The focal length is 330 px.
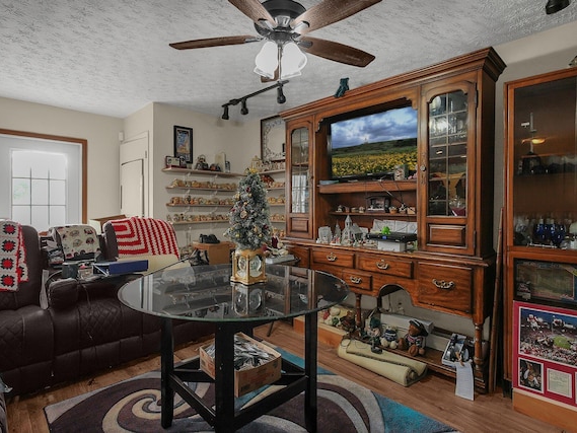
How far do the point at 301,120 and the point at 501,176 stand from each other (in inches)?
70.7

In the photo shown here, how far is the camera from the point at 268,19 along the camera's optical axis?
155 centimetres

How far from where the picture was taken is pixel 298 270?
7.18 feet

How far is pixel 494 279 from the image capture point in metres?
2.37

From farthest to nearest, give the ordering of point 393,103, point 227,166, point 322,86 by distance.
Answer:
point 227,166 → point 322,86 → point 393,103

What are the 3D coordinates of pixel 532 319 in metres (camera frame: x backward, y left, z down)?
(-2.06, -1.45, 0.62)

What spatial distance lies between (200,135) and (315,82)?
6.04ft

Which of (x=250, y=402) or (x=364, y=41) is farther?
(x=364, y=41)

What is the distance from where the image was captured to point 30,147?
12.7 ft

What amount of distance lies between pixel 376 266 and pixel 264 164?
7.23 feet

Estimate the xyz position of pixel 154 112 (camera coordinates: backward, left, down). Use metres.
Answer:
(-3.91, 1.60, -1.25)

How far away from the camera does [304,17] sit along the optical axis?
5.04 feet

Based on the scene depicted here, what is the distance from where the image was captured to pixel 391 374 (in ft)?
7.72

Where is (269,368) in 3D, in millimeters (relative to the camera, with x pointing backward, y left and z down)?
(-1629, 97, 745)

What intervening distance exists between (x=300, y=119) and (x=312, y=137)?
0.83ft

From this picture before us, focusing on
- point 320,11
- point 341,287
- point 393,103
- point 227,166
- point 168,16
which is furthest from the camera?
point 227,166

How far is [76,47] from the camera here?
2.49m

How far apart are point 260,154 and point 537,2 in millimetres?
3183

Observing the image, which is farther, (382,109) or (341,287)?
(382,109)

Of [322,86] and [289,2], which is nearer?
[289,2]

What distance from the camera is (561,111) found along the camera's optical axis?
2077mm

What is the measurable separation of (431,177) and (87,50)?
281cm

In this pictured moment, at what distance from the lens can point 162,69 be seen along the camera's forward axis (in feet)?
9.71
